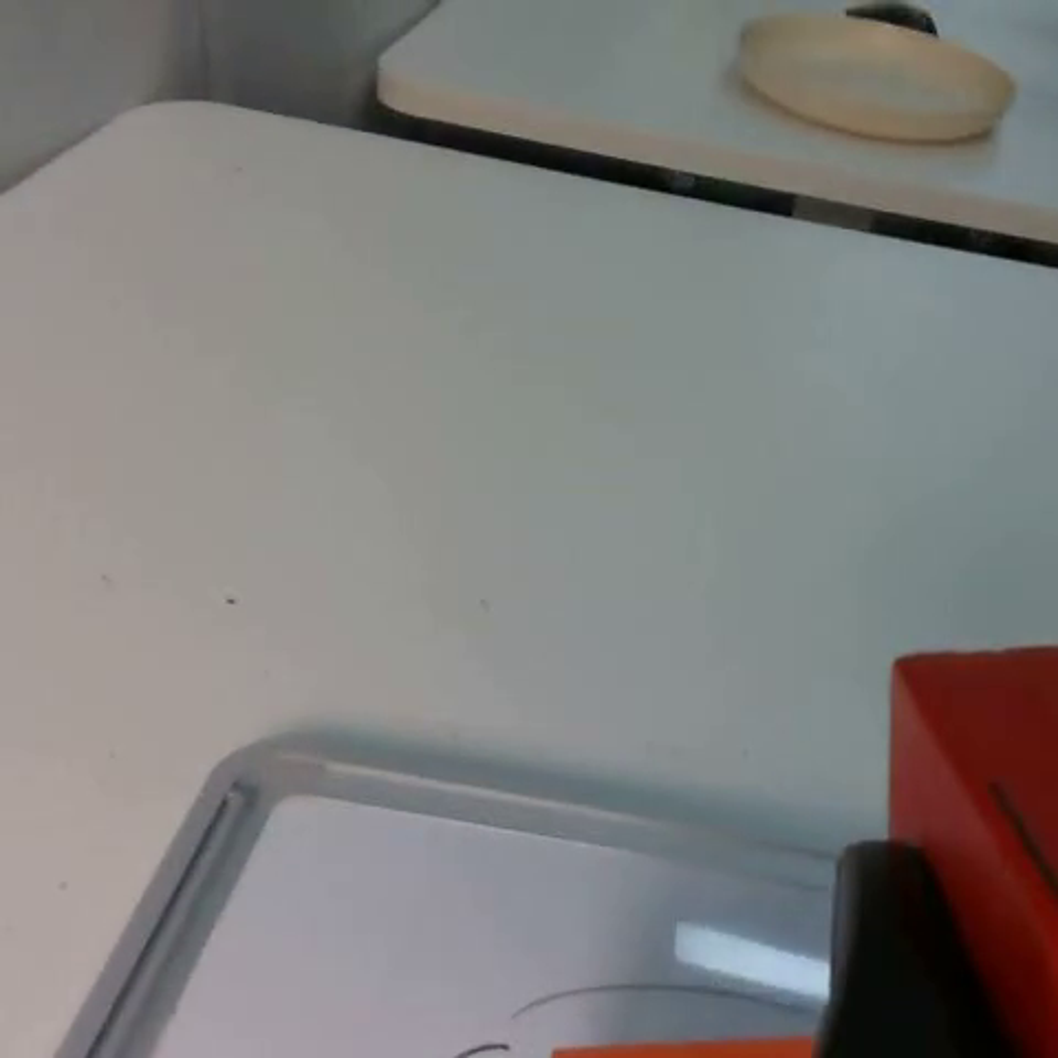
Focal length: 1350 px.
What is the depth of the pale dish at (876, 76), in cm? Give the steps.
Physical span: about 18.7 cm
Edge pixels: (740, 49), (1006, 108)
Apparent span = sqrt((1006 - 740)^2 + (108 - 49)^2) = 272 px
Distance from the camera = focal length * physical span / apparent span = 1350 * 18.7 / 272 = 92.8 cm
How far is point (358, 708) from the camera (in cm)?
36.8
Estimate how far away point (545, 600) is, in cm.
41.7
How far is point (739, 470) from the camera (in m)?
0.50
